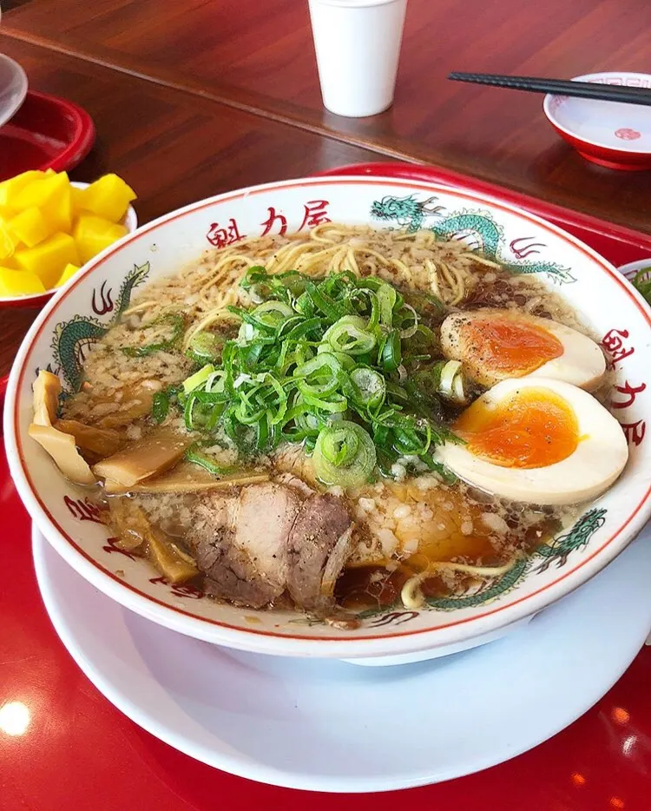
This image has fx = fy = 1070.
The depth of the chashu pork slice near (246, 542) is 313 mm.
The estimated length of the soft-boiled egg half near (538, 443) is 56 mm.
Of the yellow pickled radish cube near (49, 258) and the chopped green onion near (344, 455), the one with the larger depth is the yellow pickled radish cube.
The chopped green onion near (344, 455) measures 19 mm across.
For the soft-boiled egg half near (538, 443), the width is 38 mm.
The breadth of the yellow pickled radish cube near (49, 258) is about 22 mm.
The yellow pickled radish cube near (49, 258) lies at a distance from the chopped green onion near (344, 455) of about 166 mm.
